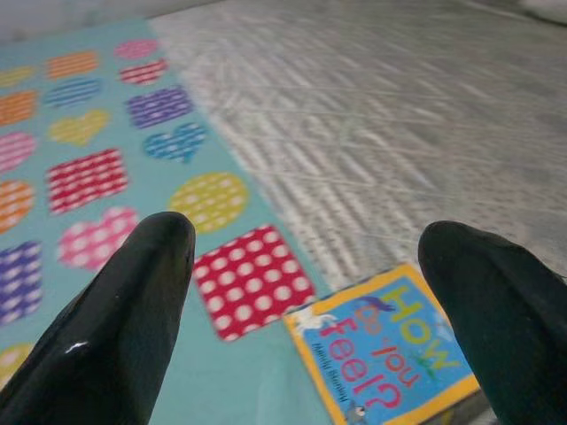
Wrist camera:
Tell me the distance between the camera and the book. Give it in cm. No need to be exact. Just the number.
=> 40
